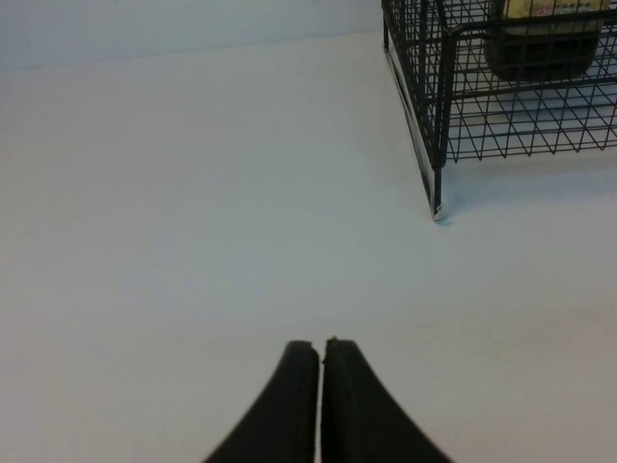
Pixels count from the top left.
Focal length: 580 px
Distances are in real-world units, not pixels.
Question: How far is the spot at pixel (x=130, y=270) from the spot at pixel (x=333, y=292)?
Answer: 12.4 cm

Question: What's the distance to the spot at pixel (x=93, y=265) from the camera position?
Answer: 35.3 cm

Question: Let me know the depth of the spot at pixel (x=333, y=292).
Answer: 31.6 cm

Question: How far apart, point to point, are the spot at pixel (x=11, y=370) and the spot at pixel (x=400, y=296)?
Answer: 20.5 cm

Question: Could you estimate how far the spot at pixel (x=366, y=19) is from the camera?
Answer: 55.2 cm

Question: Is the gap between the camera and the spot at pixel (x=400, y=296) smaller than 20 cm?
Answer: No

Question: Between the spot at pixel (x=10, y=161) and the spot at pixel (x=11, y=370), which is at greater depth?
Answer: The spot at pixel (x=10, y=161)

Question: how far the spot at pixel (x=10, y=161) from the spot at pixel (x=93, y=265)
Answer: 15.8 cm

